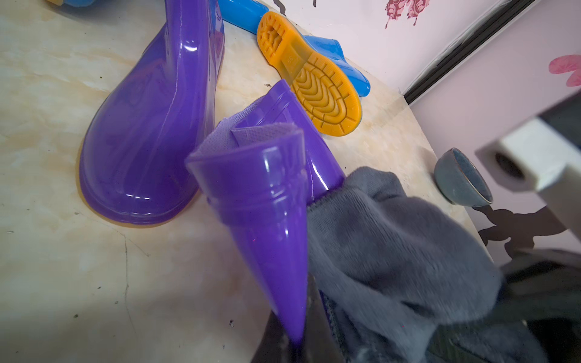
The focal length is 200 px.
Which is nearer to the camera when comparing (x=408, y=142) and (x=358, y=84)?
(x=358, y=84)

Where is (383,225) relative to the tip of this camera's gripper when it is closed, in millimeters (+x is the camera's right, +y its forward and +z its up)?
(56, 30, 22)

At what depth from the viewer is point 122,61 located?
0.207m

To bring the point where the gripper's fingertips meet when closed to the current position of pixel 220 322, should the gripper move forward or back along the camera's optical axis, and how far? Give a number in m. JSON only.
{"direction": "forward", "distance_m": 0.055}

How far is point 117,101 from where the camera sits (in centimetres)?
14.2

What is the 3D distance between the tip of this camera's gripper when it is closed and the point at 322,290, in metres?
0.030

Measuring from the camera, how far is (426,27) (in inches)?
24.77

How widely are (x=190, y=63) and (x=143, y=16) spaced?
0.188m

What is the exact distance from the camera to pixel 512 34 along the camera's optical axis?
0.585 m

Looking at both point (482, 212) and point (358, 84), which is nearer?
point (358, 84)

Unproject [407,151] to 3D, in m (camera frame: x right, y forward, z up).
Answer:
(0.295, 0.517, 0.057)

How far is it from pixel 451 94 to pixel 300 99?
67.4cm

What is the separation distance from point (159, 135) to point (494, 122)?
0.816 m

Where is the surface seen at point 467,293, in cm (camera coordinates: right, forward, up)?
(9.0, 10.4, -5.7)

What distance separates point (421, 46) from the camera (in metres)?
0.673

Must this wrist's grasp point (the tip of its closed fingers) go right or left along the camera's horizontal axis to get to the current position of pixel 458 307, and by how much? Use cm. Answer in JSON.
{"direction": "right", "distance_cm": 8.5}

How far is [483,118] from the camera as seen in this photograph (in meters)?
0.607

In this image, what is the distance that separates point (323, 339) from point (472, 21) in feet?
3.067

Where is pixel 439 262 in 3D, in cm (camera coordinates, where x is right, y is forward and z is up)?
(7.9, 10.9, -4.4)

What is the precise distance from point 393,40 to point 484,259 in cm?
72.6

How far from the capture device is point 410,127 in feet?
2.043

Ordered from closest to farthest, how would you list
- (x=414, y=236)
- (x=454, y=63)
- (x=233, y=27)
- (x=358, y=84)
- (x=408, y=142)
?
(x=414, y=236), (x=233, y=27), (x=358, y=84), (x=408, y=142), (x=454, y=63)

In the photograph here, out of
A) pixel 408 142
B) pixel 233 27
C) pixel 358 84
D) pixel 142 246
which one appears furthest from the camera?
pixel 408 142

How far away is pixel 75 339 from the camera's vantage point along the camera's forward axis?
0.369ft

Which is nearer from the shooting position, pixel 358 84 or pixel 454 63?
pixel 358 84

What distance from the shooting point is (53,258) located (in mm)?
122

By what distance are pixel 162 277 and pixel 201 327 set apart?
44mm
